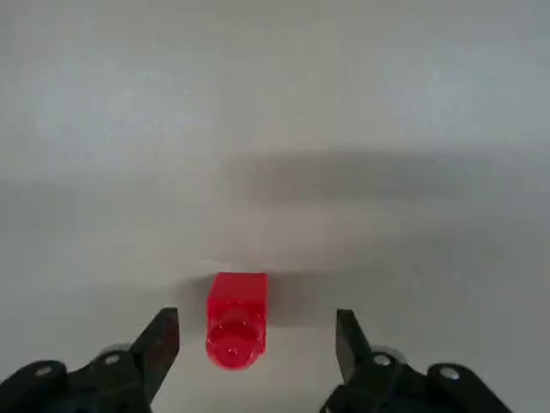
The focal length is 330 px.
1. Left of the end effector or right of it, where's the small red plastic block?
left
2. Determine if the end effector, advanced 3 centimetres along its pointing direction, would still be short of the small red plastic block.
no
